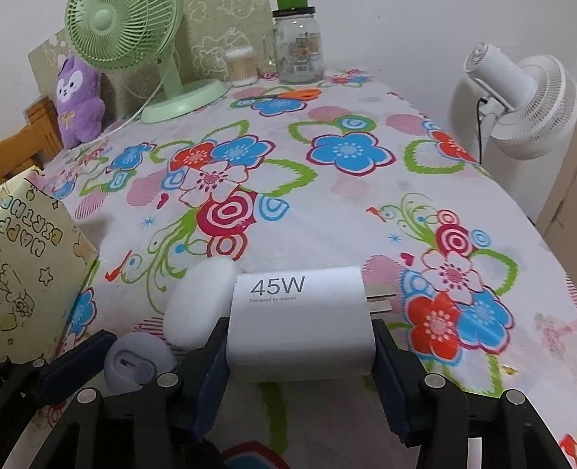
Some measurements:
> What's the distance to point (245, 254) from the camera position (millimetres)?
183
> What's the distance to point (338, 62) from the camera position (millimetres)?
545
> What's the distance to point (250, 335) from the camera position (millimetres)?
102
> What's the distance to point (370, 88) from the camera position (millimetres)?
401
